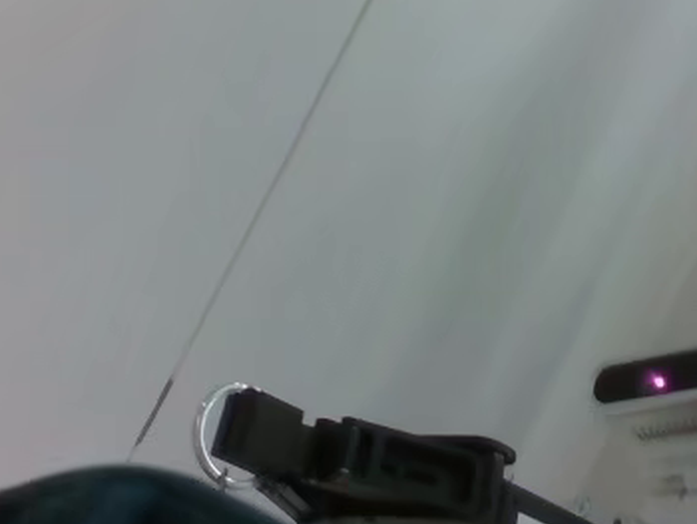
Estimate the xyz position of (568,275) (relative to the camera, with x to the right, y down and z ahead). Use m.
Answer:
(0.222, 0.014, 1.216)

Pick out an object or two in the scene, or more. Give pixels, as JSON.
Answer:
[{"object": "ring", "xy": [216, 429]}]

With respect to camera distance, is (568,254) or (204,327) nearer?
(204,327)

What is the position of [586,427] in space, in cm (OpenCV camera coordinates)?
(29.3, 20.4, 149.2)

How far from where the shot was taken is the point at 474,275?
1019 mm

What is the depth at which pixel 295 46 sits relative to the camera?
67.9 centimetres

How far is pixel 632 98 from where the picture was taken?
1.15m

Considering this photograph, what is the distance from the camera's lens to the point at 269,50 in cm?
66.1

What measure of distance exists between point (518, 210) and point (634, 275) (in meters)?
0.42

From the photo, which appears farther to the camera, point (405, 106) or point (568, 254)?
point (568, 254)

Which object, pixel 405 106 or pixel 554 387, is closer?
pixel 405 106

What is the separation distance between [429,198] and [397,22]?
17.2 centimetres

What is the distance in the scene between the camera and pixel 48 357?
623mm

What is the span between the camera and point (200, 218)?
67.4 centimetres

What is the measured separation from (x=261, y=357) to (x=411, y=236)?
0.17 metres

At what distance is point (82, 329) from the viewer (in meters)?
0.63

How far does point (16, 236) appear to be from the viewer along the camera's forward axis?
56.8cm

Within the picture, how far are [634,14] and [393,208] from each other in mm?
362
